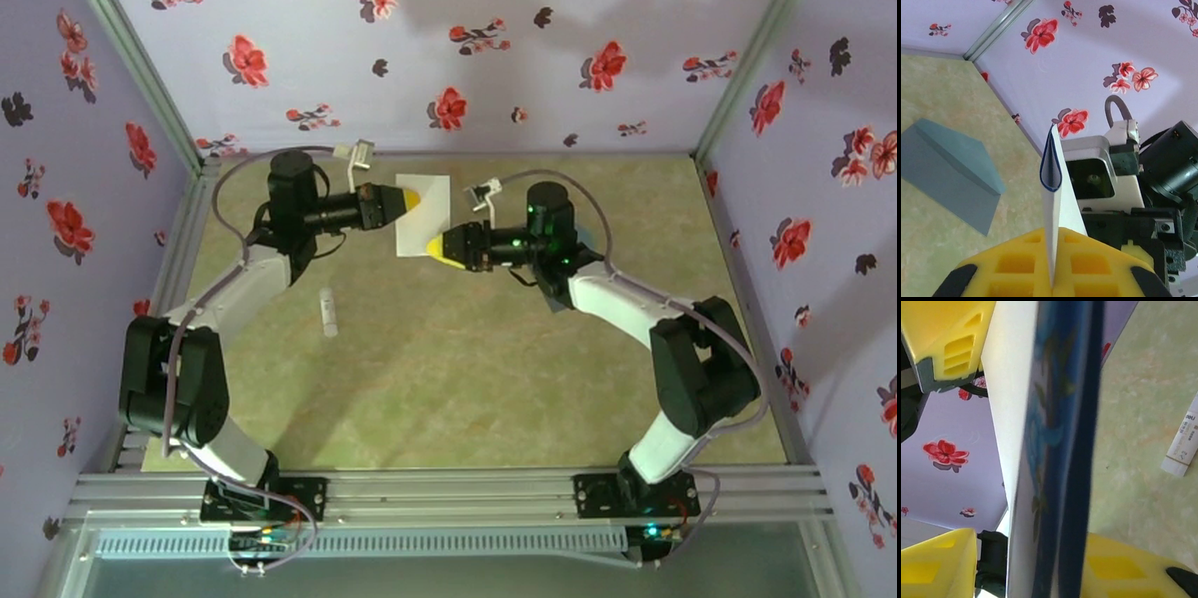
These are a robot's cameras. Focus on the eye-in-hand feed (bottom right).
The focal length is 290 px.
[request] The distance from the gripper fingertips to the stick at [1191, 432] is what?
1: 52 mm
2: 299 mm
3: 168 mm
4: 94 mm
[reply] 2
